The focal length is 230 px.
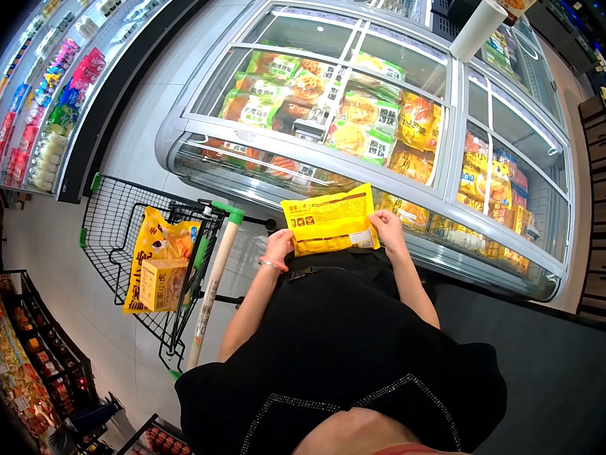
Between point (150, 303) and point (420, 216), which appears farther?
point (420, 216)

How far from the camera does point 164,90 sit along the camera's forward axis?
59.75 inches

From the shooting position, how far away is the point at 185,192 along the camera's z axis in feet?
4.594

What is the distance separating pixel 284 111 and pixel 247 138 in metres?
0.413

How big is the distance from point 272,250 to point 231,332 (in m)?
0.203

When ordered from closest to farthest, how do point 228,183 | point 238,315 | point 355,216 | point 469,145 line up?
point 238,315
point 355,216
point 228,183
point 469,145

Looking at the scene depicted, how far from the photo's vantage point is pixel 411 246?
718 mm

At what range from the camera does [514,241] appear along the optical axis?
500 mm

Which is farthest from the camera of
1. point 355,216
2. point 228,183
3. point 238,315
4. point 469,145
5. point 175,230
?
point 469,145

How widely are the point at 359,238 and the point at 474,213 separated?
1.136 feet

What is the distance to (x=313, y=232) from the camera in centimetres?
55.3

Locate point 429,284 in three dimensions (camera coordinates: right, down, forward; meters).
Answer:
(0.612, 0.280, 0.987)

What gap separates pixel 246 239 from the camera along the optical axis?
4.709 feet

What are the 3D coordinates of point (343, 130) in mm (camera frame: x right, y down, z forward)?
(143, -349, 780)

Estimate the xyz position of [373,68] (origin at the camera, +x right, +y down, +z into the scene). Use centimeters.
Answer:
(27.1, -63.6, 74.2)

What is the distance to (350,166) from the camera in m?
0.546

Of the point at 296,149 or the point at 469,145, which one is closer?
the point at 296,149

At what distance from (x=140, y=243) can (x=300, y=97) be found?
74.7 cm

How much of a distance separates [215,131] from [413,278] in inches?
23.52

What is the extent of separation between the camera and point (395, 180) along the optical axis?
541 mm

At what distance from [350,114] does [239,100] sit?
1.453 ft

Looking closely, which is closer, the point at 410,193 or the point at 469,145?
the point at 410,193

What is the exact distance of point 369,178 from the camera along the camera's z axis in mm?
539
